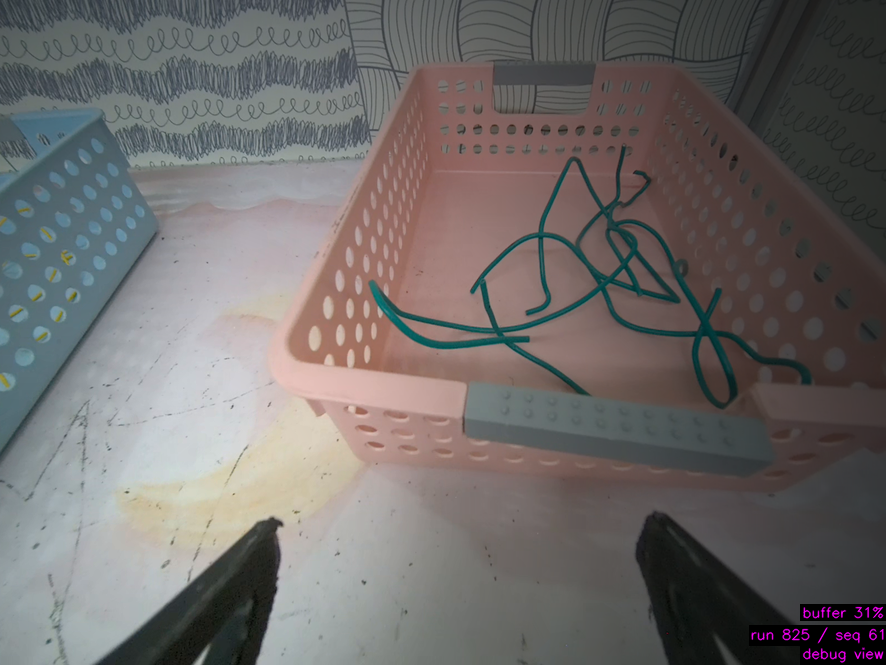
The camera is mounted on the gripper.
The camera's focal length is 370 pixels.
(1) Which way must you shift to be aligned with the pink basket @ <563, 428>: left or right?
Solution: Right
